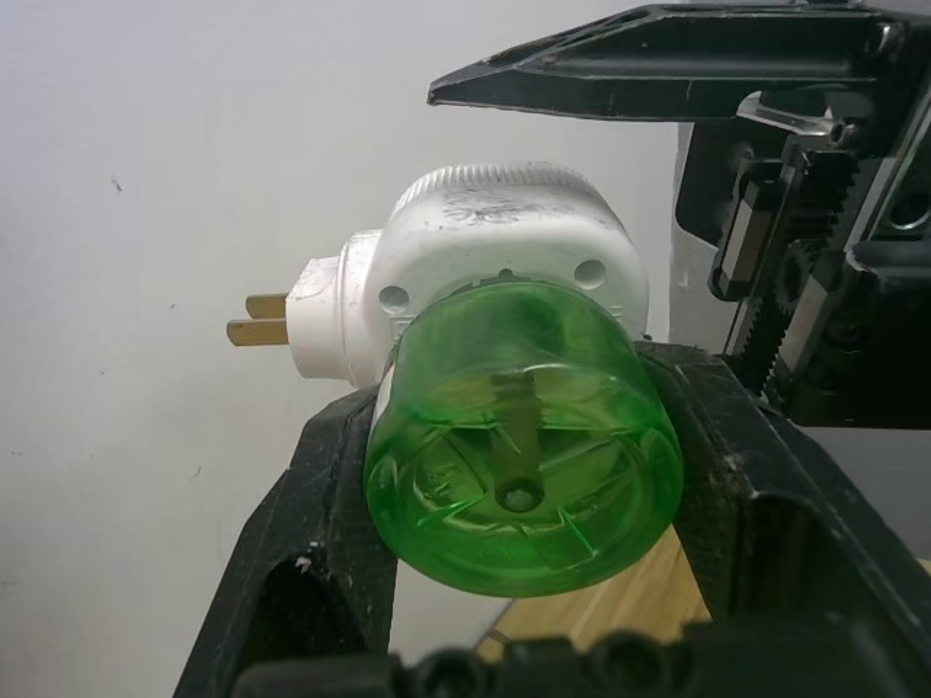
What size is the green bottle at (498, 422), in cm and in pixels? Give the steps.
Real size ≈ 4.6 cm
Edges: (440, 303), (578, 587)
Apparent size = sqrt((578 - 440)^2 + (587 - 303)^2) = 316 px
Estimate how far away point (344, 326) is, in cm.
10.6
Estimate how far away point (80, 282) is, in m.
0.176
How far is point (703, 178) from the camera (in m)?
0.129
